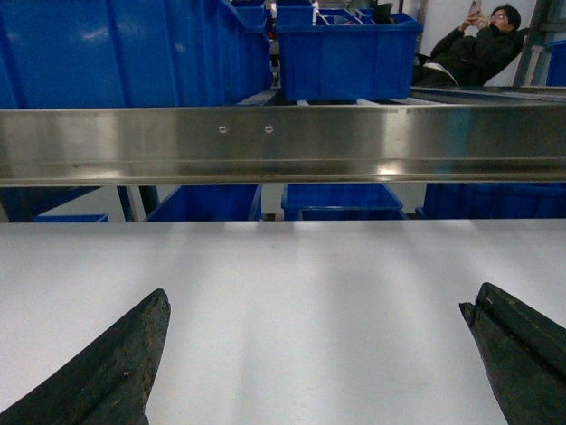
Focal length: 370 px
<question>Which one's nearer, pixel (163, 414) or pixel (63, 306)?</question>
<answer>pixel (163, 414)</answer>
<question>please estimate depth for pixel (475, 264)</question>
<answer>approximately 0.465 m</answer>
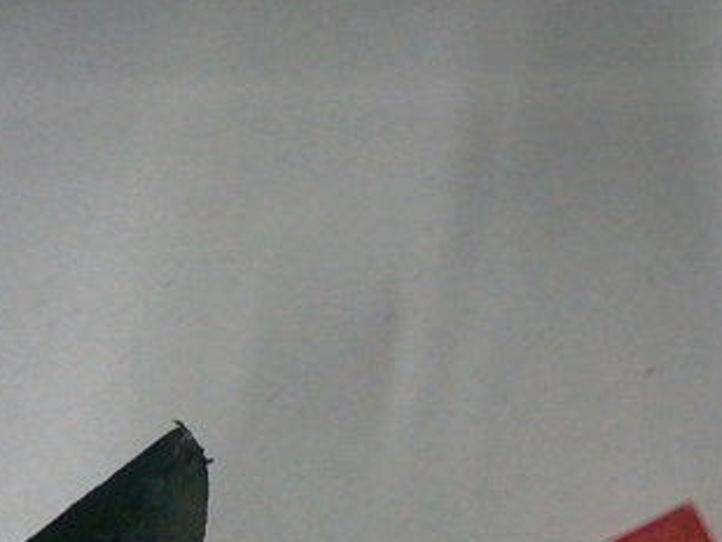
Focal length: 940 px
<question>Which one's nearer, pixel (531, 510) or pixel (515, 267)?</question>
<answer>pixel (531, 510)</answer>
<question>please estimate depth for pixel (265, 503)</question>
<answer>approximately 0.219 m</answer>
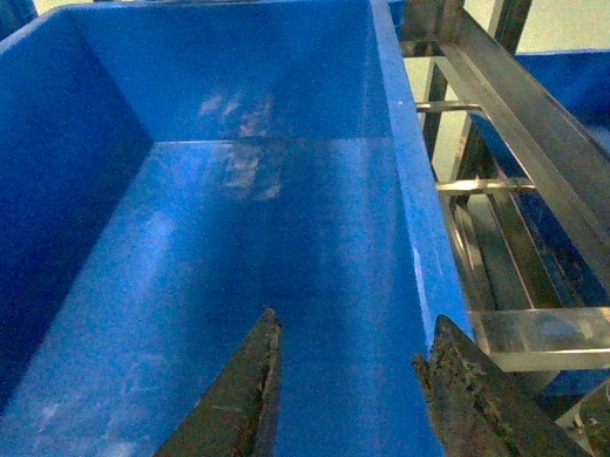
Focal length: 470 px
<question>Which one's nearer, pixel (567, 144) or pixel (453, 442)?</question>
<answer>pixel (453, 442)</answer>
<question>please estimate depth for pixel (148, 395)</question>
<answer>approximately 0.345 m</answer>
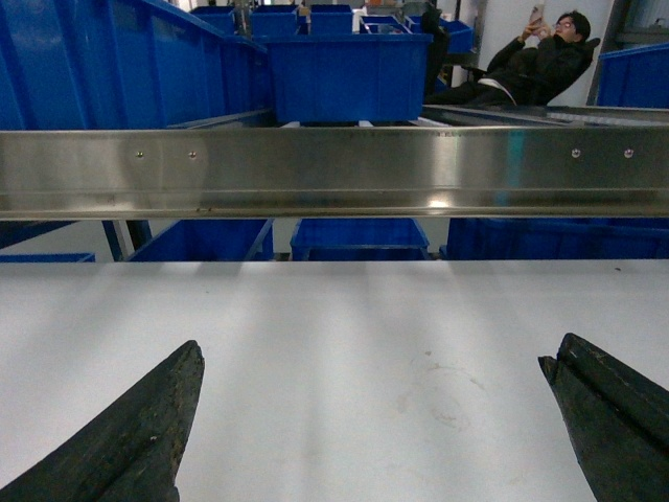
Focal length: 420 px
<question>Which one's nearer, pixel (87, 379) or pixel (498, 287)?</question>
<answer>pixel (87, 379)</answer>
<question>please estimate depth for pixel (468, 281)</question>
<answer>approximately 0.520 m</answer>
